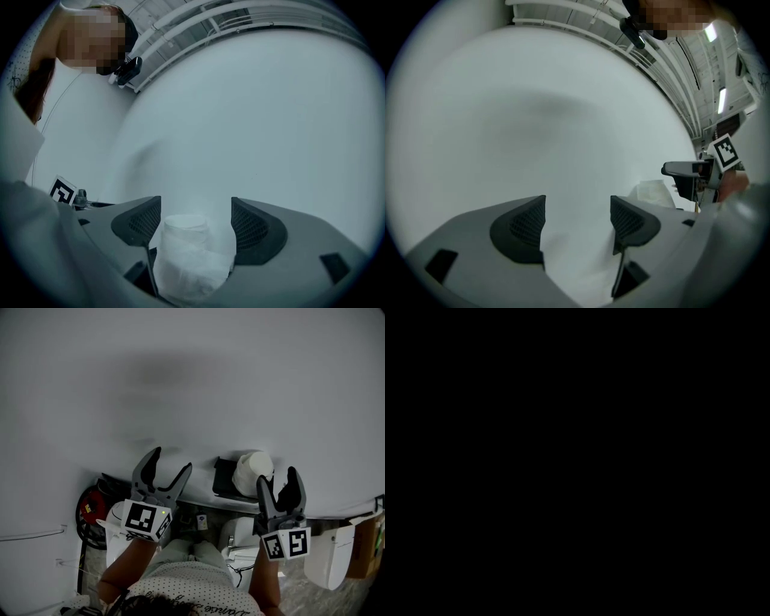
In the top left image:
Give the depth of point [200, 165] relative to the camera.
7.0in.

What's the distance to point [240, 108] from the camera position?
6.8in.

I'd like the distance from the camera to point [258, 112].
5.9in.

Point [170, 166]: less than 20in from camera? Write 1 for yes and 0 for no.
1

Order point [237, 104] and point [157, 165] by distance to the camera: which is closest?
Point [237, 104].

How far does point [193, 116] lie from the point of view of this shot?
9.6in.

